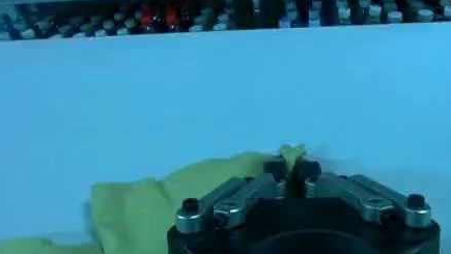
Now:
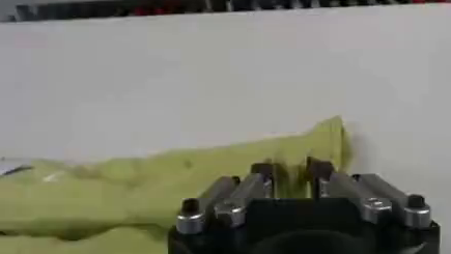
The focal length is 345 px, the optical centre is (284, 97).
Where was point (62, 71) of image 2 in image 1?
out of view
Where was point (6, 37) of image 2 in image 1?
out of view
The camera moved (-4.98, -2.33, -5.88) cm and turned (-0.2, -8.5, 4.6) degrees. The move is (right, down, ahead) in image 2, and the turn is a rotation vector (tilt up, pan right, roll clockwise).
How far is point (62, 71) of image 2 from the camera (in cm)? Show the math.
Match in image 1: out of view, so can't triangulate
Estimated depth ≈ 49.0 cm
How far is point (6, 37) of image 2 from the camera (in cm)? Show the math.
Match in image 1: out of view, so can't triangulate
Estimated depth ≈ 61.1 cm
